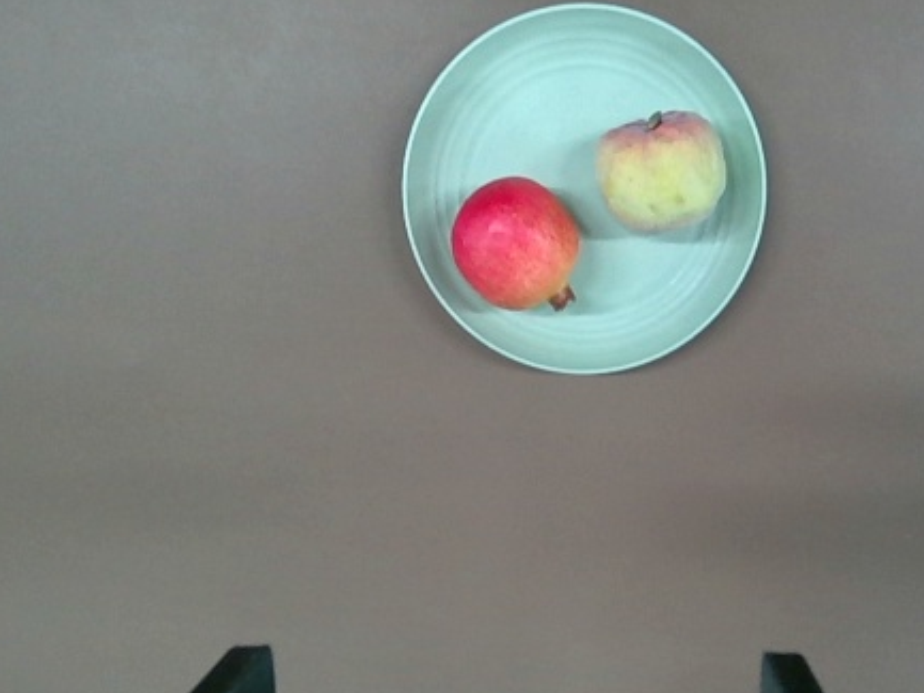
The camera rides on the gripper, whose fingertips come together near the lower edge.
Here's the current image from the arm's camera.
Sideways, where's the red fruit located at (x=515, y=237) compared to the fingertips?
Left by 0.9 inches
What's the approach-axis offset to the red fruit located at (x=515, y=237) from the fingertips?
12.7 inches
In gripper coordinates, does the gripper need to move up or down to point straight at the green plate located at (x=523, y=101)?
Up
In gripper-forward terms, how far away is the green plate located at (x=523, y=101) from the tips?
15.0 inches
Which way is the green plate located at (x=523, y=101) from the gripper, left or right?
Left
